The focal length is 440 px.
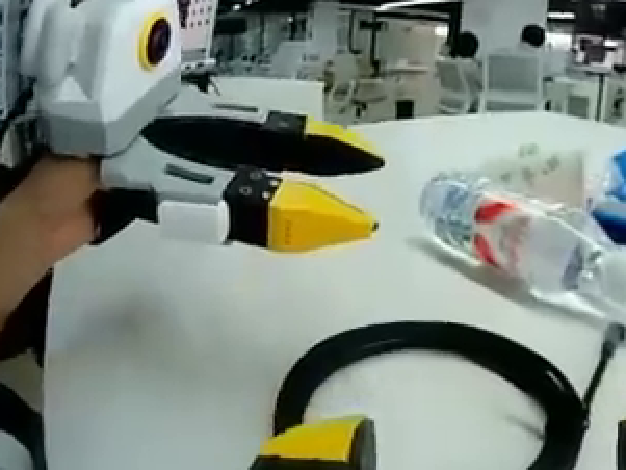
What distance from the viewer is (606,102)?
10.263 ft

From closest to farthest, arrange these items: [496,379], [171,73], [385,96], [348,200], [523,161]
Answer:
[496,379] < [171,73] < [523,161] < [348,200] < [385,96]

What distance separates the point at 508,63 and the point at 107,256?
311.1 centimetres

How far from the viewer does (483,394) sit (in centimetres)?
18.1

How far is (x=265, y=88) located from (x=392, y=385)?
2.249 m

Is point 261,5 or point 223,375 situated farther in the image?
point 261,5

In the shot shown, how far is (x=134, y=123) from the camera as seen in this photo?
0.197 meters

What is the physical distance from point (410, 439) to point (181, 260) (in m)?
0.244

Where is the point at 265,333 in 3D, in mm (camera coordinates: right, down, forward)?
(-30, 55, 250)

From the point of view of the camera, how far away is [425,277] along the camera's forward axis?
0.290m

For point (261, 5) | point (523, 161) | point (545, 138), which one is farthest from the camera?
point (261, 5)

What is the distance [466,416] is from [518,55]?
10.490 feet

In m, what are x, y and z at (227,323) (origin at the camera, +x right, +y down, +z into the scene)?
(-0.054, 0.052, 0.263)

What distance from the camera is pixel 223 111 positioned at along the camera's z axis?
0.804 ft

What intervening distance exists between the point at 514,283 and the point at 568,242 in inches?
2.07

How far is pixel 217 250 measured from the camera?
14.29 inches

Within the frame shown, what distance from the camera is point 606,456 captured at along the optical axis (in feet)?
0.429

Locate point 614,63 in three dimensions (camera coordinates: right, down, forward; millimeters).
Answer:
(2521, -1571, 2989)

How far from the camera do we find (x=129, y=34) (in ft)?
0.555

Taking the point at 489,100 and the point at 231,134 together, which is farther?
the point at 489,100

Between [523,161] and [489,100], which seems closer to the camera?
[523,161]

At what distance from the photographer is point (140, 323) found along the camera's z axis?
0.270 metres

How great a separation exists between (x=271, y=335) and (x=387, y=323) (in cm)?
6.7
